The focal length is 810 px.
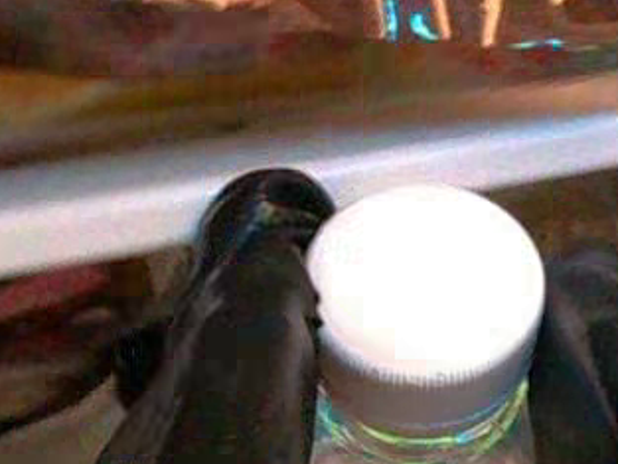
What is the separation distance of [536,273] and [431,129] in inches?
1.50

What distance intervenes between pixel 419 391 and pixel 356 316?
1.0 cm

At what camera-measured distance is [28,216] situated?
11.3 centimetres

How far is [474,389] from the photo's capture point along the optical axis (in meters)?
0.081

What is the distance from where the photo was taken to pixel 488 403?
0.277ft

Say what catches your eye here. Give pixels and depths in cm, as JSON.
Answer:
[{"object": "white cap", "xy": [425, 295], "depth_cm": 8.5}]

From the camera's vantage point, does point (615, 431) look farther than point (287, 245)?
No

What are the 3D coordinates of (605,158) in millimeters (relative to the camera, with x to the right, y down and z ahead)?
(47, -12, 125)

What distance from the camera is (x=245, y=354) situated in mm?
71

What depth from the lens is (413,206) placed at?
0.304ft

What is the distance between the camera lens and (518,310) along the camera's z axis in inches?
3.25

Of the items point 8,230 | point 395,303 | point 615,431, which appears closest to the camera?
point 615,431

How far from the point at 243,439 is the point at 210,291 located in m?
0.023

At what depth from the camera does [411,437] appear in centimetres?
8.9

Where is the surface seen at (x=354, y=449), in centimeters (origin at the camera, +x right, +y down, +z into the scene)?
(0.6, 2.8, 10.3)

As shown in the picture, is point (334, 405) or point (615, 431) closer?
point (615, 431)

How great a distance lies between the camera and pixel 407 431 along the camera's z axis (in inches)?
3.45

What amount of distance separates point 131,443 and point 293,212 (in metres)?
0.045
